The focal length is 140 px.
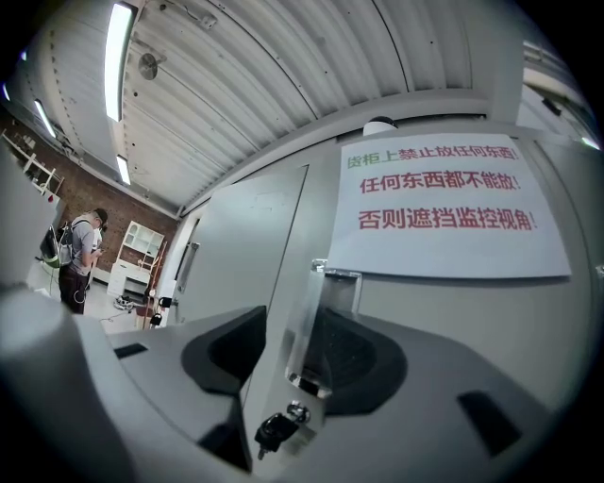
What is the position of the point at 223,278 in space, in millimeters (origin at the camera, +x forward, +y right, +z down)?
(192, -108, 56)

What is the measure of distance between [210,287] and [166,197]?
4.511m

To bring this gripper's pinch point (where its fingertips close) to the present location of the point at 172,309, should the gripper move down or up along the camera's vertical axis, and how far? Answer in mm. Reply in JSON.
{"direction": "down", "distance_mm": 91}

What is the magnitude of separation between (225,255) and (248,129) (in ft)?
4.946

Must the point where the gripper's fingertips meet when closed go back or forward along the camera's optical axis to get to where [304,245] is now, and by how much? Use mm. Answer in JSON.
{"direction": "forward", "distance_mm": 39}

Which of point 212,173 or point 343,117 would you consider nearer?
point 343,117

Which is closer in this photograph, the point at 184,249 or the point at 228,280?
the point at 228,280

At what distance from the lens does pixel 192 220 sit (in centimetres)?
313.1

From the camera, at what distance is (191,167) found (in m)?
1.779

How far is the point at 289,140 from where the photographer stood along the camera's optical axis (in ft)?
3.581

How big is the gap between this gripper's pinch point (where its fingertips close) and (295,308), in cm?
1.9

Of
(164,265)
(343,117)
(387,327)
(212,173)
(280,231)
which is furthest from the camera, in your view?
(164,265)

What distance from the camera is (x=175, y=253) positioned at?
2.823 metres

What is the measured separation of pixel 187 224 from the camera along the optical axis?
3.048m

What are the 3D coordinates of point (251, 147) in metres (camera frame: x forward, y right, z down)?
(1.368, -0.501, -1.020)

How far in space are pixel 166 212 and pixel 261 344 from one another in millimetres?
4782

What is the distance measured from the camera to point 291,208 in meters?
0.179

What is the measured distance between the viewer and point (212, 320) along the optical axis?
0.065 meters

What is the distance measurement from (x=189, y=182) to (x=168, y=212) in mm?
1845

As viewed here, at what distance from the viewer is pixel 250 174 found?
60.40 inches

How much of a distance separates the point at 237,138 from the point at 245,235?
1.612 meters

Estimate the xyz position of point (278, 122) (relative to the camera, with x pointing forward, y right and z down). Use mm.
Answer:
(1061, -164, -1062)

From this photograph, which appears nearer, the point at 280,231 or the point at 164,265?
the point at 280,231

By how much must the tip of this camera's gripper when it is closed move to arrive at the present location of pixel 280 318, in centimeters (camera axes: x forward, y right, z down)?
(2.1, -0.9, 2.2)

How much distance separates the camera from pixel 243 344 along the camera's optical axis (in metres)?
0.066

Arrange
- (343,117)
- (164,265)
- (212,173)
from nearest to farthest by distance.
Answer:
(343,117) → (212,173) → (164,265)

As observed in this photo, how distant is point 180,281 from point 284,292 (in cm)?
25.6
